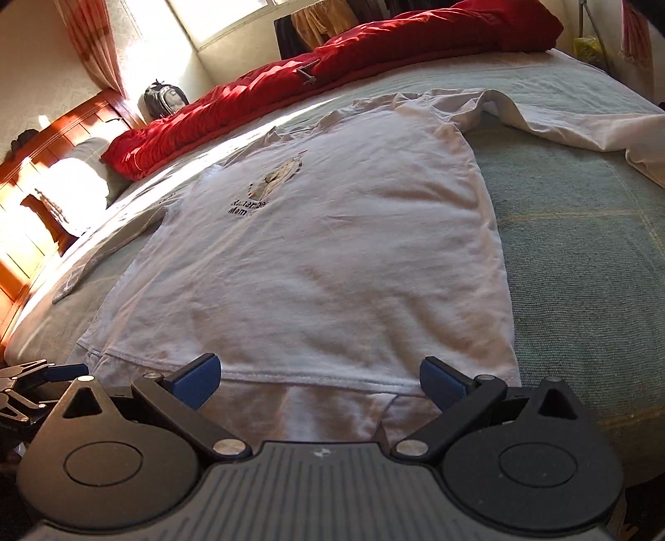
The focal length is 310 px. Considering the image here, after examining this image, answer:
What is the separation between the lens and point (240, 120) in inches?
33.02

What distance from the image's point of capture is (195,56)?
200.9cm

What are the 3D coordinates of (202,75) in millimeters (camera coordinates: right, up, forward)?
(-1050, 1841, 2112)

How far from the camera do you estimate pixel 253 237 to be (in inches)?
11.57

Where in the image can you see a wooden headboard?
(45, 145)

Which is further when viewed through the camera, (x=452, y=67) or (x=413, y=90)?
(x=452, y=67)

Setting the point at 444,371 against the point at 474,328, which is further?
the point at 474,328

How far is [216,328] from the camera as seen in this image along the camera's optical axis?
0.230 m

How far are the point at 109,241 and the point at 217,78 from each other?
8.196 feet

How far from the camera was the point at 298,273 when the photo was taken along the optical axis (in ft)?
0.769

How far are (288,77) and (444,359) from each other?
901mm

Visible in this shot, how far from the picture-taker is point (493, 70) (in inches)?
17.37

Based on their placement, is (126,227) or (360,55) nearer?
(126,227)

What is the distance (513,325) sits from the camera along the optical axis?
0.139 meters

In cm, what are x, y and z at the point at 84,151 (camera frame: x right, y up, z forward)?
(-109.2, 62.1, 101.2)

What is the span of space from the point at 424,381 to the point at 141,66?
245.5cm

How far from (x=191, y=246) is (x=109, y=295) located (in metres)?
0.162

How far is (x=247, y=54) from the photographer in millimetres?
1994
